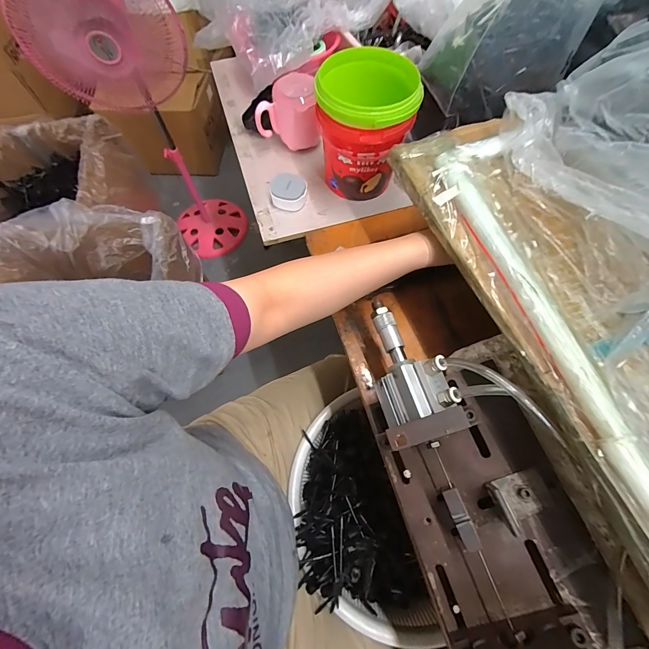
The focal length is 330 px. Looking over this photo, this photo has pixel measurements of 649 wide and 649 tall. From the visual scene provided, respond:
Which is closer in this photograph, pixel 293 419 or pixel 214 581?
pixel 214 581

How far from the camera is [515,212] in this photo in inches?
12.94

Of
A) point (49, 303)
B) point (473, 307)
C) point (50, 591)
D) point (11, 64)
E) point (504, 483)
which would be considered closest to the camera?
point (50, 591)

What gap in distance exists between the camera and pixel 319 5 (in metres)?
0.533

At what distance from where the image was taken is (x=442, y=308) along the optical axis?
450 mm

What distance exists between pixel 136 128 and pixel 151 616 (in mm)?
1553

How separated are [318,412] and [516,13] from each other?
2.044 ft

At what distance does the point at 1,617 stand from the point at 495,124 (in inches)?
21.21

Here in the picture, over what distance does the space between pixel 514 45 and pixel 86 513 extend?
0.629 meters

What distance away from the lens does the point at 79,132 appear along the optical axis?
103.5 cm

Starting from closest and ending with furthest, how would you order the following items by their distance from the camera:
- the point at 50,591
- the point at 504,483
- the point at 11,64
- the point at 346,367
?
1. the point at 50,591
2. the point at 504,483
3. the point at 346,367
4. the point at 11,64

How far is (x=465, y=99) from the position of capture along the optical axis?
0.420 m

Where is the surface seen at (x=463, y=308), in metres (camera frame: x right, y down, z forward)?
(0.191, -0.021, 0.446)

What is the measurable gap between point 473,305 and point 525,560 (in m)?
0.285

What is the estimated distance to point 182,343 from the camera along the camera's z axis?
224 millimetres

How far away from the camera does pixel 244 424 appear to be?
1.706 ft

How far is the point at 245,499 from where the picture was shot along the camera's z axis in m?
0.263

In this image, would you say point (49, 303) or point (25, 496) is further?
point (49, 303)

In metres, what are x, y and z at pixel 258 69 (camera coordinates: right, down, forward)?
(-0.101, -0.388, 0.495)

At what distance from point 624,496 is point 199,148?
1.695 m

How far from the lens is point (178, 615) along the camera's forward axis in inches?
6.87

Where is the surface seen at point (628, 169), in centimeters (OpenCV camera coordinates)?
(24.7, -12.6, 26.5)
